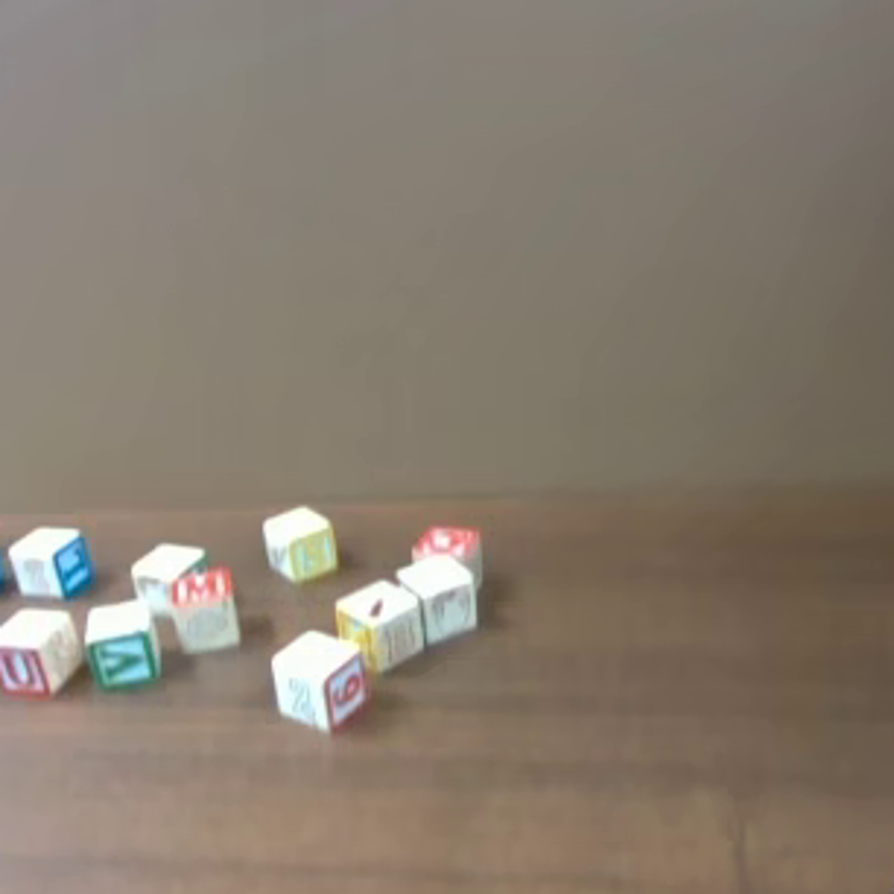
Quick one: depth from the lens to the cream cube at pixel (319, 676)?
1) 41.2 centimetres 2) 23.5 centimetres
1

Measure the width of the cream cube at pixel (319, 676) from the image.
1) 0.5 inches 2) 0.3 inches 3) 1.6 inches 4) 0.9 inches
3

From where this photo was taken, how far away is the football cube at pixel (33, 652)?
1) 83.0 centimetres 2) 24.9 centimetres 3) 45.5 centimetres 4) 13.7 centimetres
3

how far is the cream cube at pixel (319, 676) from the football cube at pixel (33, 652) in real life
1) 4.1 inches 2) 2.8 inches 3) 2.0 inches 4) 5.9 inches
4

